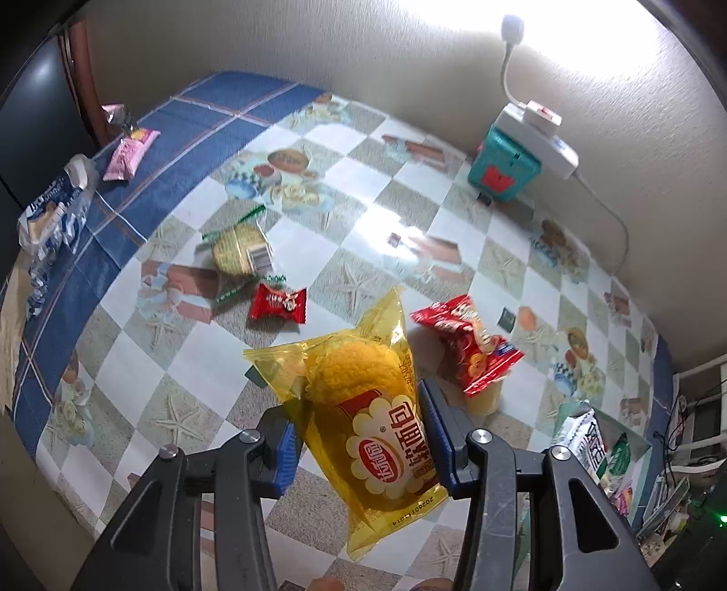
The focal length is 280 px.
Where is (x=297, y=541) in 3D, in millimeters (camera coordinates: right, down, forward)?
(-52, 183, 163)

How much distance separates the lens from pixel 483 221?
1.038ft

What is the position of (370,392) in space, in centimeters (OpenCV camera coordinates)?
(0.3, 2.6, 8.9)

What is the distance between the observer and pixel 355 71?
1.041ft

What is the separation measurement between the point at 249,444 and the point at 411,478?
5.8cm

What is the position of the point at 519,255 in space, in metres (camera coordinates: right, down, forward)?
(0.200, -0.072, 0.310)

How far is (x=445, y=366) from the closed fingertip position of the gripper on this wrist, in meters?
0.13

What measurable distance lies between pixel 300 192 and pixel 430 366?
0.22m

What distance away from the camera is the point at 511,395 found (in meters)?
0.24

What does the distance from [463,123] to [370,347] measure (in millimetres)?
399

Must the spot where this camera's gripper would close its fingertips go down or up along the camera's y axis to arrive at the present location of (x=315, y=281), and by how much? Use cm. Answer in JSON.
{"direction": "up", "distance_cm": 6.2}

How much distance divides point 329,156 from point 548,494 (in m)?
0.36

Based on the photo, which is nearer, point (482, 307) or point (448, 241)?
point (482, 307)

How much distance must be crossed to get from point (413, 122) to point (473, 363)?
0.38m

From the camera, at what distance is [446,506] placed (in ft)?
0.64

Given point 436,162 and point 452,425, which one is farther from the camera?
point 436,162

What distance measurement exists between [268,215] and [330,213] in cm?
6.3

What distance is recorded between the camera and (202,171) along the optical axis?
0.859 feet

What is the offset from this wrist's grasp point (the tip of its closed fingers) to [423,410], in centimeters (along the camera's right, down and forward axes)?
(2.3, 0.1, -3.4)

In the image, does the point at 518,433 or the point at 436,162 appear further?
the point at 436,162

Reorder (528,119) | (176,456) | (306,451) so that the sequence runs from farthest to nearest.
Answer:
(528,119), (306,451), (176,456)

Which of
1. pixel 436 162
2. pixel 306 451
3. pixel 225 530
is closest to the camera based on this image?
pixel 225 530

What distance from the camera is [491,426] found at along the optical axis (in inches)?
9.00

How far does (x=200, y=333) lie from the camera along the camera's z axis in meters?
0.21

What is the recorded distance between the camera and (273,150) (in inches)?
11.44

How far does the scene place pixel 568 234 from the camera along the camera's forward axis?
35.8cm

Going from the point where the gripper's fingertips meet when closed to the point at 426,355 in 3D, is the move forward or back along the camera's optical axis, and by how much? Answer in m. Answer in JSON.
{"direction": "forward", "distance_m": 0.110}
